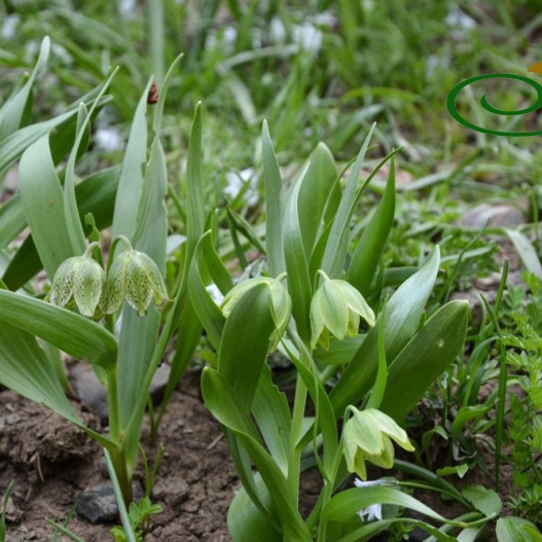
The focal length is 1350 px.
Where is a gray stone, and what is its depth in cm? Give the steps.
Location: (102, 503)
Edge pixels: (76, 509), (143, 492)
Apparent size = sqrt((143 - 76)**2 + (509 - 492)**2) = 69 px
Real size ~ 3.2 cm
Depth = focal length * real size / apparent size = 1350 * 3.2 / 69 = 62.6 cm
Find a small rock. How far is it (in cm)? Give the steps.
Location: (493, 216)
Edge pixels: (462, 217), (524, 215)
Apparent size = sqrt((524 - 462)**2 + (217 - 215)**2) = 62 px
Real size ~ 3.7 cm
Depth = focal length * real size / apparent size = 1350 * 3.7 / 62 = 80.6 cm
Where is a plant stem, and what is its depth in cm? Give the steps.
Location: (296, 435)
Edge pixels: (296, 502), (300, 375)
Apparent size = sqrt((300 - 296)**2 + (502 - 375)**2) = 127 px
Real size ~ 5.3 cm
Depth = focal length * real size / apparent size = 1350 * 5.3 / 127 = 56.3 cm
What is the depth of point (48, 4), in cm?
108.4
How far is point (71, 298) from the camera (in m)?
0.56
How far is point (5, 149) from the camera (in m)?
0.63
